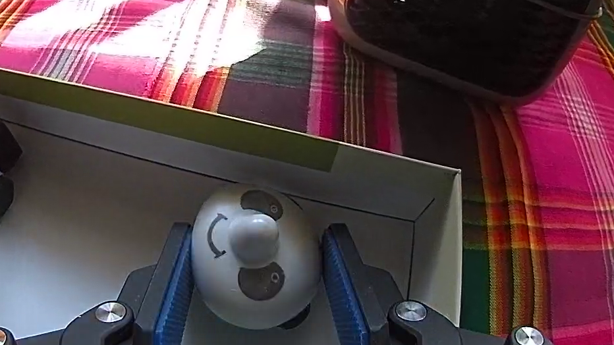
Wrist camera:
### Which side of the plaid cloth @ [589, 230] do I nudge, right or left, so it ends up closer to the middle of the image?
Right

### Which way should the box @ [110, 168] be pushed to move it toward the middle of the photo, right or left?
Right

